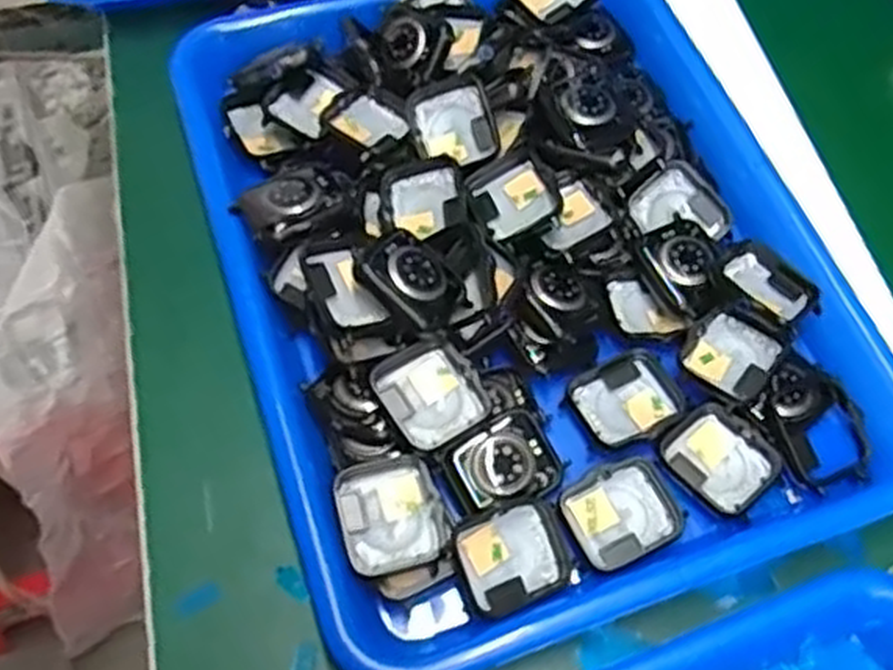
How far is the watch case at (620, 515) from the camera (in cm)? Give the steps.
Edge pixels: (574, 539), (666, 489)
Physical size ≈ 4.1 cm
Apparent size = √((666 - 574)² + (539 - 489)²) = 105 px
Focal length ≈ 920 px
Distance from the camera = focal length · physical size / apparent size = 920 · 4.1 / 105 = 35.9 cm
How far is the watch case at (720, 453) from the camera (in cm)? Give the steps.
Edge pixels: (682, 420), (762, 496)
Physical size ≈ 4.4 cm
Apparent size = √((762 - 682)² + (496 - 420)²) = 110 px
Distance from the camera = focal length · physical size / apparent size = 920 · 4.4 / 110 = 36.8 cm
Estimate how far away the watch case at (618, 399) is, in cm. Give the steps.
Edge pixels: (585, 428), (666, 374)
Physical size ≈ 4.0 cm
Apparent size = √((666 - 585)² + (428 - 374)²) = 97 px
Distance from the camera = focal length · physical size / apparent size = 920 · 4.0 / 97 = 37.9 cm
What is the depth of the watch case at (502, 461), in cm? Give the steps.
Edge pixels: (455, 491), (547, 441)
Physical size ≈ 4.1 cm
Apparent size = √((547 - 455)² + (491 - 441)²) = 105 px
Distance from the camera = focal length · physical size / apparent size = 920 · 4.1 / 105 = 35.9 cm
